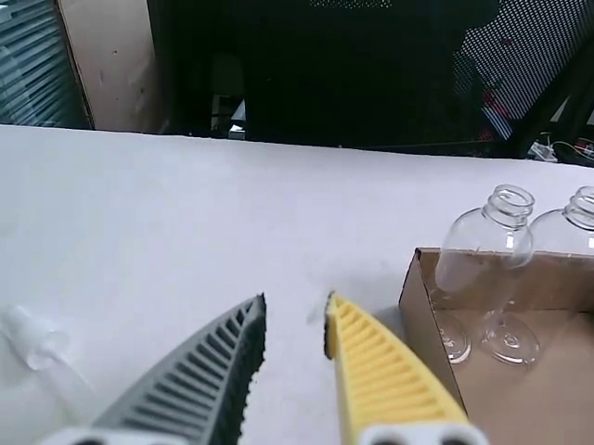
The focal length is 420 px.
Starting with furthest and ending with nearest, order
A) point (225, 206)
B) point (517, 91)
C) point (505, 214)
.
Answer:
point (517, 91), point (225, 206), point (505, 214)

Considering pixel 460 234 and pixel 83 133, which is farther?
pixel 83 133

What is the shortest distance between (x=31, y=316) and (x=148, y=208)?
0.418ft

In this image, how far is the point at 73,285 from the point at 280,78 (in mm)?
402

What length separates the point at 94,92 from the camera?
945 millimetres

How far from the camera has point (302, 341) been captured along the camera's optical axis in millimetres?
266

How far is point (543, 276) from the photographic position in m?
0.26

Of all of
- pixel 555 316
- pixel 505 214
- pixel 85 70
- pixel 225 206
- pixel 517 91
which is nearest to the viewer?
pixel 505 214

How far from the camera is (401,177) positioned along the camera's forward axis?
1.386ft

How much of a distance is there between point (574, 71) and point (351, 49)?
292mm

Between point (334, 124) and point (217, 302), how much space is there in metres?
0.41

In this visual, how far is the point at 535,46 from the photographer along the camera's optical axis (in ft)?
1.73

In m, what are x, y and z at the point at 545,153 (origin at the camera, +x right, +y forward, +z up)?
(1.111, 1.880, 0.315)

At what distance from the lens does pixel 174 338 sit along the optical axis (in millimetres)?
262

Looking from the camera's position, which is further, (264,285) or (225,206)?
(225,206)

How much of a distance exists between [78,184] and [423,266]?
0.30 m

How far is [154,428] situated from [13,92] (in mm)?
977

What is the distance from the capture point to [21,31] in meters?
0.82

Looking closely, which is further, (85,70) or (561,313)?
(85,70)

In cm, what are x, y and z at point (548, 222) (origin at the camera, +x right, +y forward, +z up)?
(13.5, 22.5, 0.1)

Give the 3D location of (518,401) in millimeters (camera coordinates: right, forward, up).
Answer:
(125, 236, -100)

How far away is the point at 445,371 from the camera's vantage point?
0.691 feet

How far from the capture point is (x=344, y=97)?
23.19 inches
